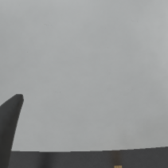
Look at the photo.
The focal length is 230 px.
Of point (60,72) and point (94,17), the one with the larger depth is point (60,72).
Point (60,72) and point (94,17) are 14.5 cm apart.
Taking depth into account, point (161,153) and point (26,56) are 158.4 cm apart.
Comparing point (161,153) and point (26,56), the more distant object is point (161,153).
